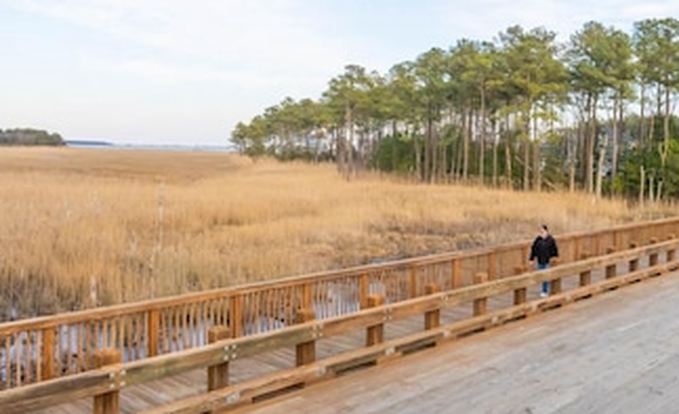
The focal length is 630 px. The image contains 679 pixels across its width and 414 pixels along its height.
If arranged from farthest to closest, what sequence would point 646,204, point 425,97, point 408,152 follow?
1. point 408,152
2. point 425,97
3. point 646,204

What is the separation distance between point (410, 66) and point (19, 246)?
41.9m

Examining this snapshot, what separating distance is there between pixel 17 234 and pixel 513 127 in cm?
3559

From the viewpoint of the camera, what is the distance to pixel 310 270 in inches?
539

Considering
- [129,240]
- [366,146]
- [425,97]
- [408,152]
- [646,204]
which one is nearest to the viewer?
[129,240]

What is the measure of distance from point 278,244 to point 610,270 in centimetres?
857

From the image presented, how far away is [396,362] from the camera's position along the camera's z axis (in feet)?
20.5

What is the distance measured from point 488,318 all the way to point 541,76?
32740mm

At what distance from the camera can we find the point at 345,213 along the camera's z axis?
2244cm

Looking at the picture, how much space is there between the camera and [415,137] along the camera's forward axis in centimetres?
5515

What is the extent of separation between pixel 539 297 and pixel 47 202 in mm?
17163

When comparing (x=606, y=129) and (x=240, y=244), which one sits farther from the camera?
(x=606, y=129)

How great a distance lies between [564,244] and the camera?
968 centimetres

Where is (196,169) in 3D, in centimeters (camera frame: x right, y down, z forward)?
(-1475, -390, 6907)

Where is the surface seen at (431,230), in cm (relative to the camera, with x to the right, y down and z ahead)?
(324, 81, 2165)

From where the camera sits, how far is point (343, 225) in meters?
20.0

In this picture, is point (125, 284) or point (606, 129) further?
point (606, 129)

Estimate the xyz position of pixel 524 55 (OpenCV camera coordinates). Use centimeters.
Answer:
(1112, -901, 3719)

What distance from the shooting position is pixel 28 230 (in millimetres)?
15445

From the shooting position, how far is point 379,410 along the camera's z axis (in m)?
4.93

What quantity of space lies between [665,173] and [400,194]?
17924mm

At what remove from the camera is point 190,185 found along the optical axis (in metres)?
35.6

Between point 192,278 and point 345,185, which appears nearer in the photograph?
point 192,278
